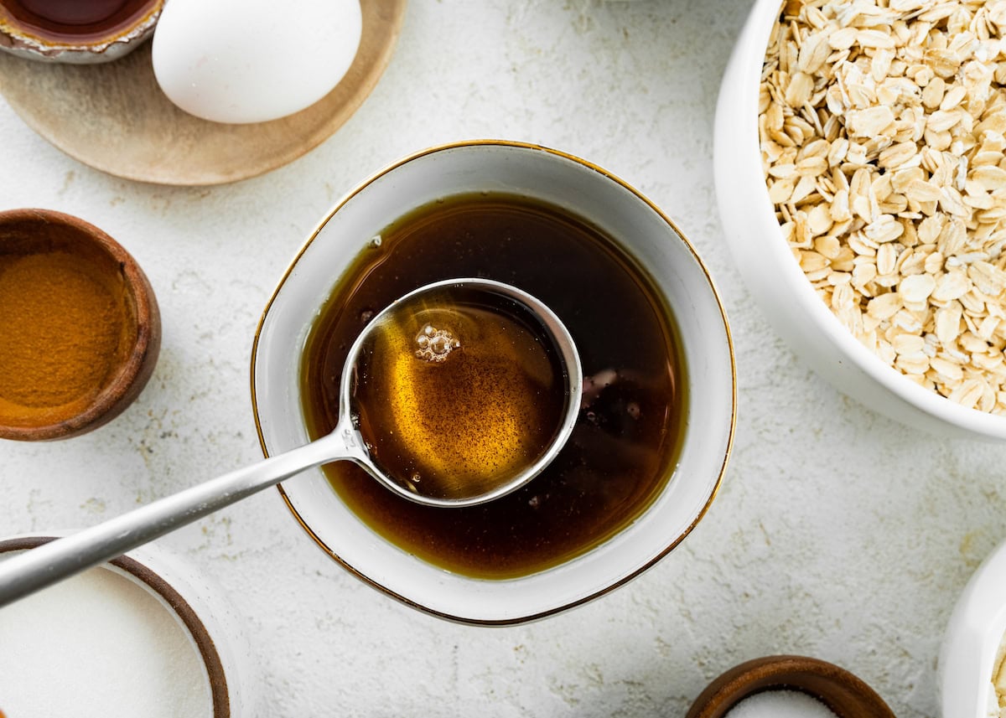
As the crow flies, the white ceramic bowl at [618, 225] to the small ceramic bowl with dark liquid at [618, 346] is 3.2 centimetres.
As the crow flies, the spot at [736, 127] to the spot at [108, 64] is 18.1 centimetres.
As the crow flies, the spot at [505, 271] to the spot at [763, 439] is 9.8 centimetres.
The small ceramic bowl with dark liquid at [618, 346] is at a depth of 34.5 centimetres.
The camera sees the white ceramic bowl at [618, 225] at a depth of 33.8 centimetres.
Looking through the camera, the spot at [505, 271] is about 34.6 centimetres away.
